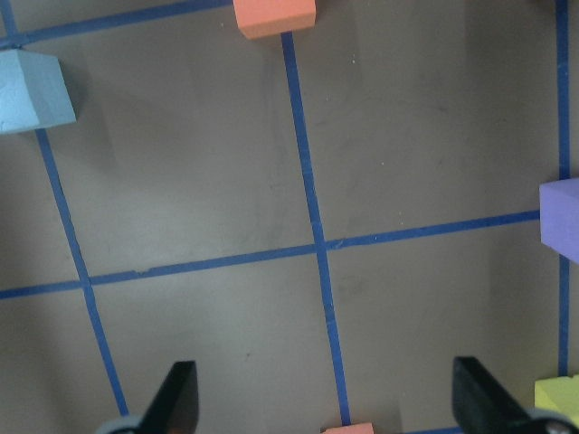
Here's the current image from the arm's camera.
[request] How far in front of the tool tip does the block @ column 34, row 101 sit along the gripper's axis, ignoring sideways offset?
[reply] 19.1 centimeters.
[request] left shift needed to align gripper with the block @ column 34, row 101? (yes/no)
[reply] Yes.
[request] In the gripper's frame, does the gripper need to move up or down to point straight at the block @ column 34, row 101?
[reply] Up.
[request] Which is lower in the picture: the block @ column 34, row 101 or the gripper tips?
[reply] The gripper tips.
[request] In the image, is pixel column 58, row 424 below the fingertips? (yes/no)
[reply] Yes.
